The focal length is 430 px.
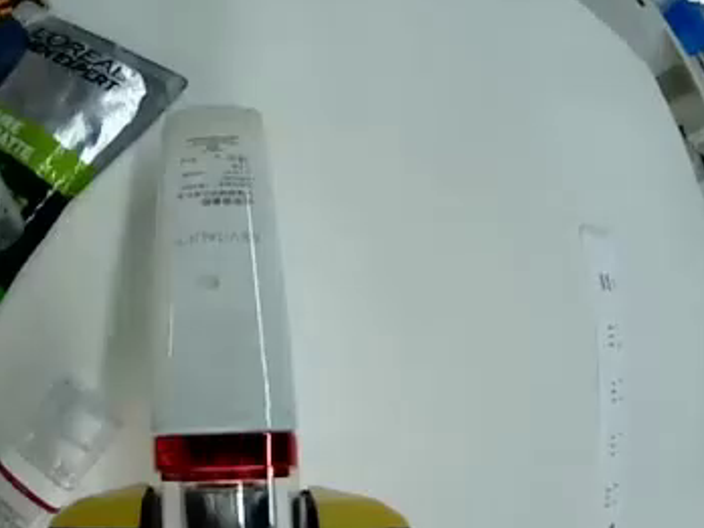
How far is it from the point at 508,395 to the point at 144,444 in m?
0.188

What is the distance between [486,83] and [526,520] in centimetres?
29.4

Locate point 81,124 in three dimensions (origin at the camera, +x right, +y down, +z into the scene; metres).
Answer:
(-0.113, -0.065, 0.153)

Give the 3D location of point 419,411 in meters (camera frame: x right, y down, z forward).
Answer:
(0.035, 0.068, 0.192)

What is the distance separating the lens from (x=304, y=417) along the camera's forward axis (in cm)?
16.6

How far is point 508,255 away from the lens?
0.248m

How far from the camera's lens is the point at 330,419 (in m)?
0.171

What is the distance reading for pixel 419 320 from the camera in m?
0.204

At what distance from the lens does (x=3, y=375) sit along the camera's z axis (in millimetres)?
114

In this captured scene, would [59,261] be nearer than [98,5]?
Yes

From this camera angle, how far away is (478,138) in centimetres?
26.6

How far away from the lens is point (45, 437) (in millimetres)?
99

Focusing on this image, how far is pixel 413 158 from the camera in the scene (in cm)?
23.2

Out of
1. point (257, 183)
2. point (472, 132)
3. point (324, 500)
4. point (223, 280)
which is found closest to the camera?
point (324, 500)

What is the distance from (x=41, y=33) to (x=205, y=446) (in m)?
0.215

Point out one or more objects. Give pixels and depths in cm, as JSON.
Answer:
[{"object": "white bottle", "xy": [219, 274], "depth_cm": 11.4}]

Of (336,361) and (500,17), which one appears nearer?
(336,361)

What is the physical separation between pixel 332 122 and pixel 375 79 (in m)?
0.050
